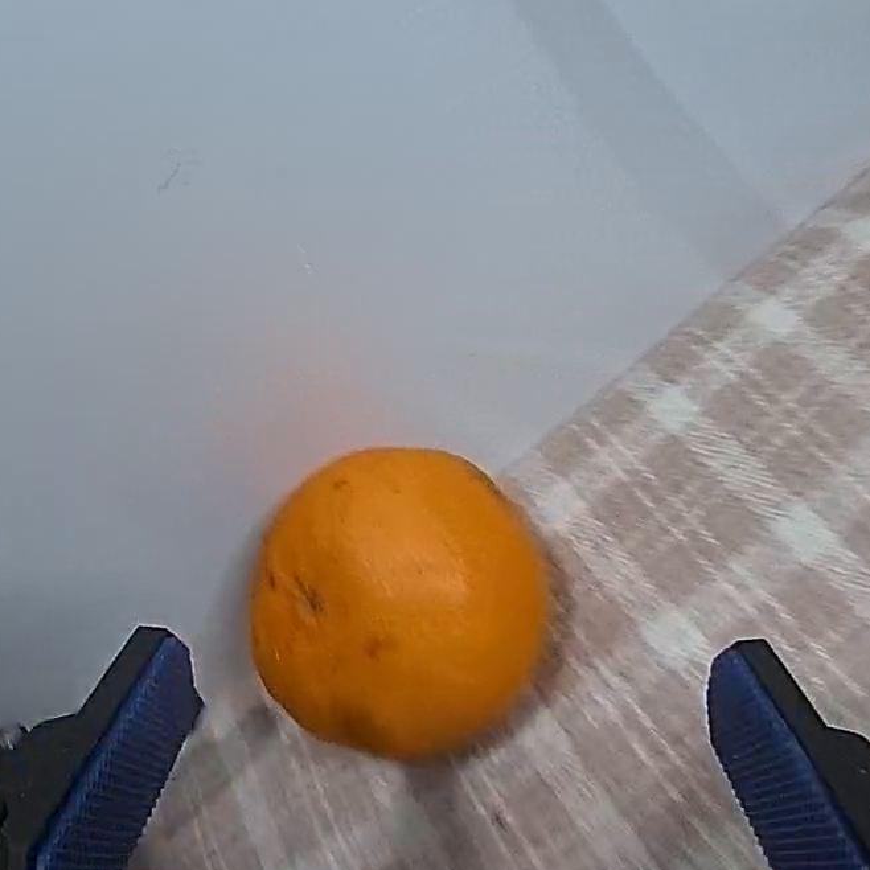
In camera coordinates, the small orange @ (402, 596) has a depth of 0.14 m.
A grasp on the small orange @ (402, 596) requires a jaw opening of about 0.06 m.
